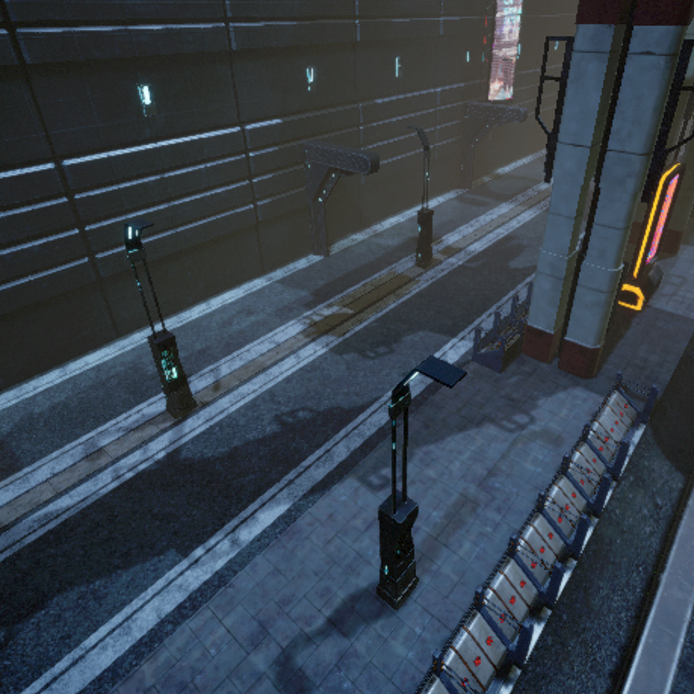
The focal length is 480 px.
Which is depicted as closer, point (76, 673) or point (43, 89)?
point (76, 673)

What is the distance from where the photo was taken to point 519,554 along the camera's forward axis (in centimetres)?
920

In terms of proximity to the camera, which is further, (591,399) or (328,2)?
(328,2)

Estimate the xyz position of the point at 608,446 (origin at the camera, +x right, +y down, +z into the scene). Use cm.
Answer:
(628, 235, 1135)

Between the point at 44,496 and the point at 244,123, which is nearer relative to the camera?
the point at 44,496

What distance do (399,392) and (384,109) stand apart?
18.8 meters

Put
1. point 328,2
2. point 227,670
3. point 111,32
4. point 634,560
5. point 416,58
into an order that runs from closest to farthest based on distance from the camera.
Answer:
point 227,670, point 634,560, point 111,32, point 328,2, point 416,58

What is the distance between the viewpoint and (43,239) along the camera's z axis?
1405 cm

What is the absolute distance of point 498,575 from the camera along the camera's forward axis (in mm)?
8899

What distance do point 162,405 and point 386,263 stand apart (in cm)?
1071

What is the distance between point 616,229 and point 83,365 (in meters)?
15.9

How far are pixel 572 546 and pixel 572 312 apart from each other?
6.27 metres

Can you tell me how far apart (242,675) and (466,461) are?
6.14 meters

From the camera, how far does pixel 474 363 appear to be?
14.8 m

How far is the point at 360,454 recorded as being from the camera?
40.4 feet

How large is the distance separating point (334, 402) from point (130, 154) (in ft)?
31.4

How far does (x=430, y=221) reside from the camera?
19.0 meters

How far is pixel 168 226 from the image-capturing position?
16.4 metres

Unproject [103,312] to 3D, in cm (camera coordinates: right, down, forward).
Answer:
(-777, -122, 1632)

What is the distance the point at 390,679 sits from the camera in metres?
8.49

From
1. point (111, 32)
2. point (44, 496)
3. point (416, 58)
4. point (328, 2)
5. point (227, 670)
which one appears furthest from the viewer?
point (416, 58)

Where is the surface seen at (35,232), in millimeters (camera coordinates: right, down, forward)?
(-8456, -3229, 13791)

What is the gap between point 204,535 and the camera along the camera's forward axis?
10.9 m
